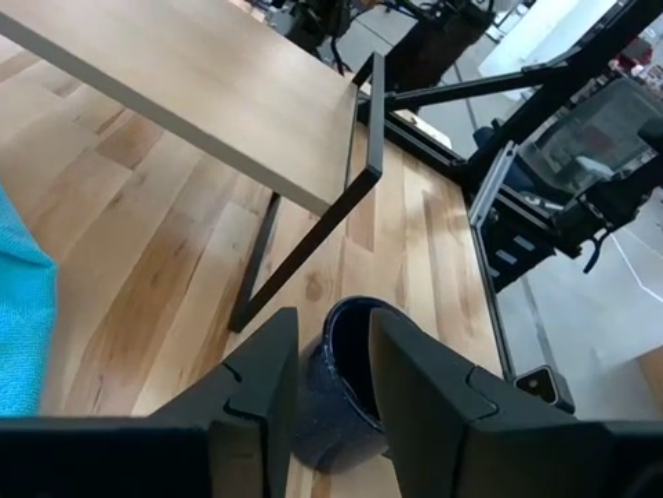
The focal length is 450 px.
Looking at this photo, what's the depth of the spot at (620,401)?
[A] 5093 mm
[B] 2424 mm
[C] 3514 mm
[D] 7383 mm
B
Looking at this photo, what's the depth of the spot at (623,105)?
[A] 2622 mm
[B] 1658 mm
A
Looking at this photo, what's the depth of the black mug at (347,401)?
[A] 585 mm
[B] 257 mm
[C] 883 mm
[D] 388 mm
B
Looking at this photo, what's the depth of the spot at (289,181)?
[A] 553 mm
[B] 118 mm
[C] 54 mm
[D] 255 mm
D
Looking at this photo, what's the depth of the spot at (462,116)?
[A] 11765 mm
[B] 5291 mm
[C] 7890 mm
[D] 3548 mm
D
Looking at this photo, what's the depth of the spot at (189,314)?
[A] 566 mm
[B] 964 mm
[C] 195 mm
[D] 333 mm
D
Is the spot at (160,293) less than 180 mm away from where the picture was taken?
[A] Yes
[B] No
B
